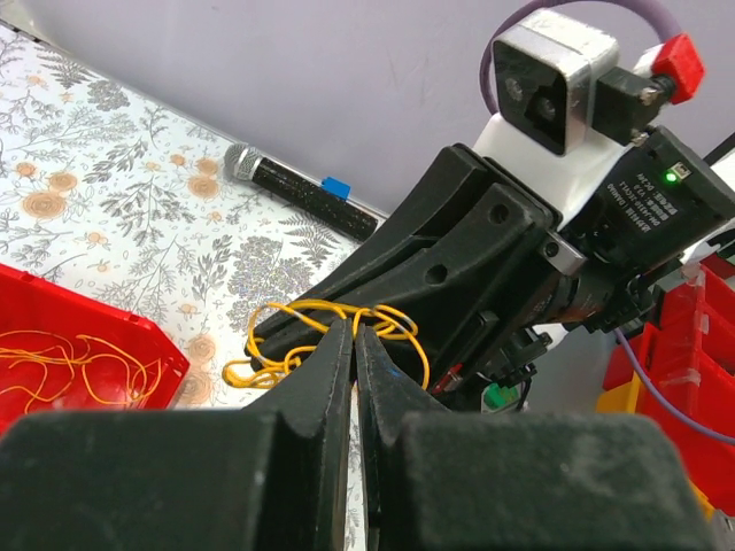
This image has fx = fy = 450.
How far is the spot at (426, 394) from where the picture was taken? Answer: 87 millimetres from the camera.
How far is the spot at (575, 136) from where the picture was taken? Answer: 165 millimetres from the camera.
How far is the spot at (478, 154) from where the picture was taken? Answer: 199 millimetres from the camera.
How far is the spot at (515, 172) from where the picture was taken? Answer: 187 millimetres from the camera.
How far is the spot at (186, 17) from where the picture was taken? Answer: 607 millimetres from the camera.
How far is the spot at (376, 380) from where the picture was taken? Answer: 96 millimetres from the camera.
